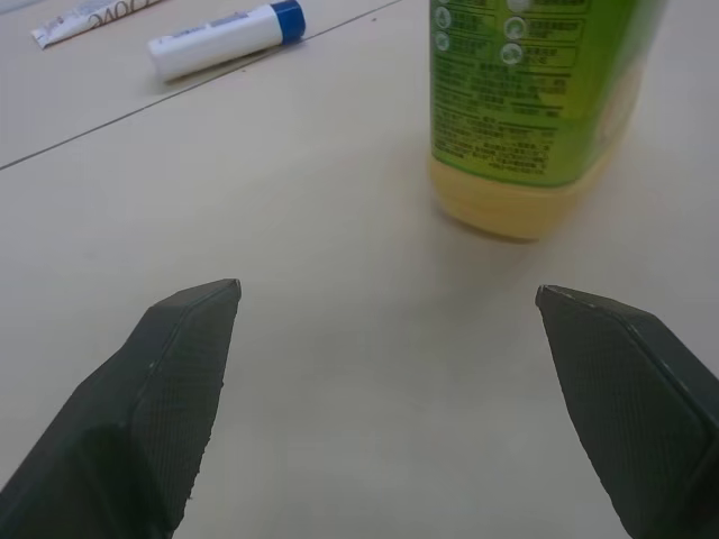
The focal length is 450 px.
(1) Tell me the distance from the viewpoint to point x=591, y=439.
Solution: About 78 mm
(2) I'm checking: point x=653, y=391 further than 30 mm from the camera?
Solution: Yes
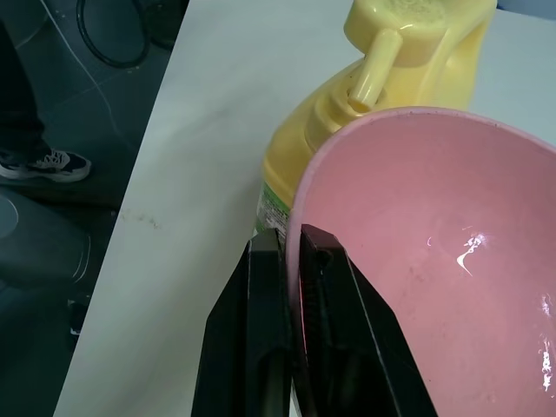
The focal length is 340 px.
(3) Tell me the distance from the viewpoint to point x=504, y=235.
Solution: About 147 mm
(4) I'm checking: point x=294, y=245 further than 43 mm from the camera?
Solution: Yes
